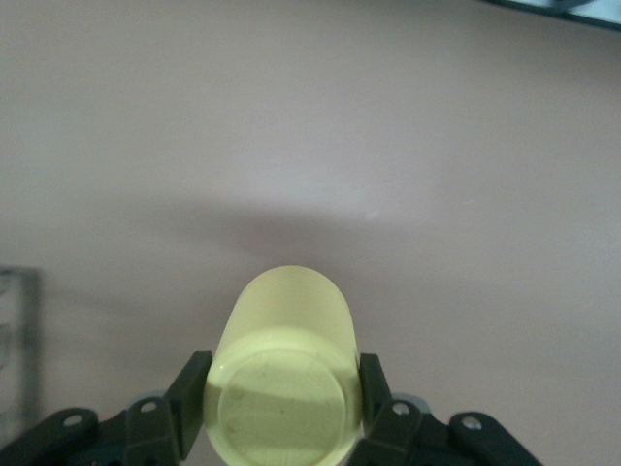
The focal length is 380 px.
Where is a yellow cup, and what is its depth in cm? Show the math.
Position in the image: (283, 400)
Endpoints: (212, 366), (357, 366)
Size in pixels = 357 - 212 = 145 px
True size ≈ 5.3 cm
Depth = focal length × true size / size in pixels = 380 × 5.3 / 145 = 13.9 cm
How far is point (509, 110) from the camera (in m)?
0.355
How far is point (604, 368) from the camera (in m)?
0.380
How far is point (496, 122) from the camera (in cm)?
35.6
